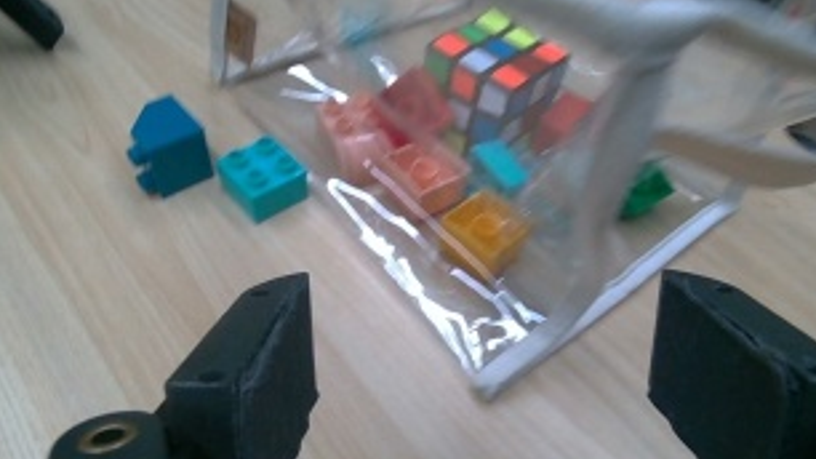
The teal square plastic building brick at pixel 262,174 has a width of 0.034m.
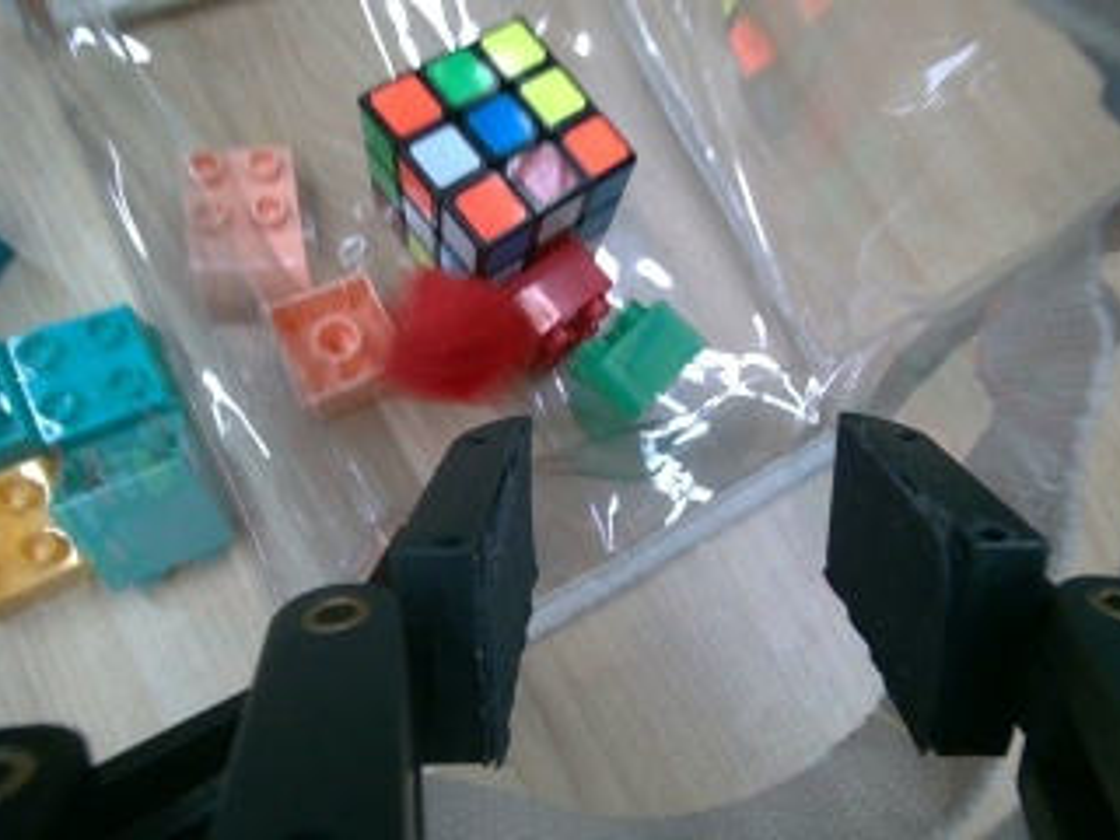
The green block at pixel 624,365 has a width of 0.034m.
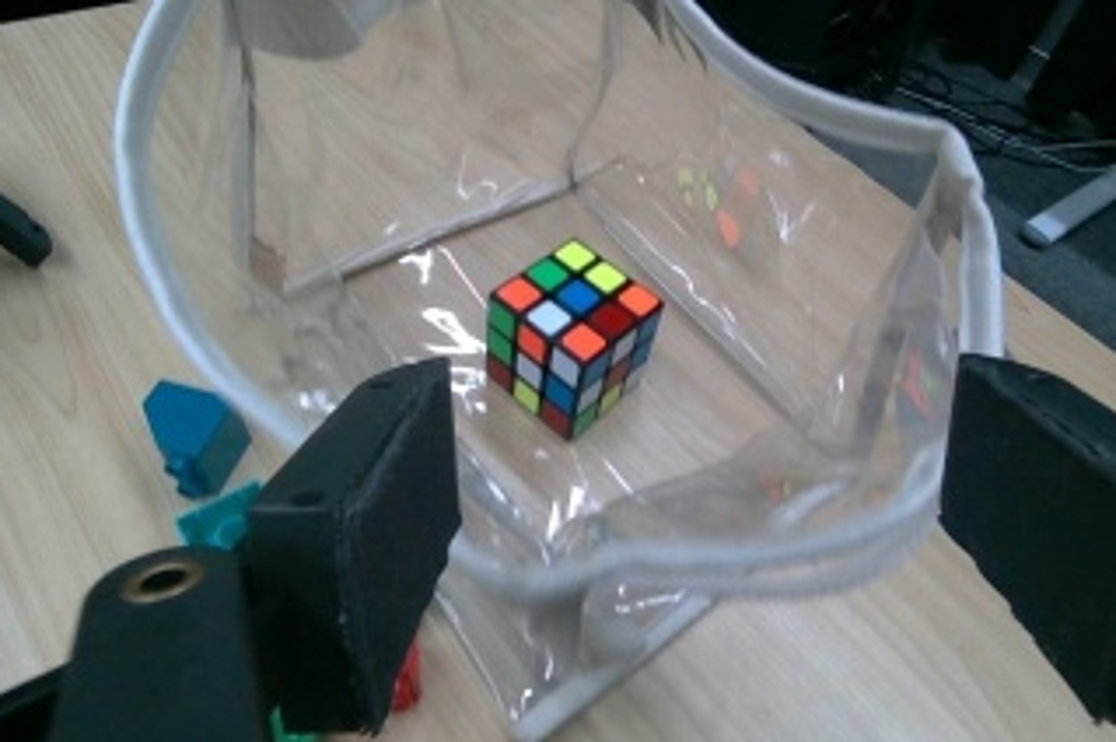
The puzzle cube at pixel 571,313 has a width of 0.076m.
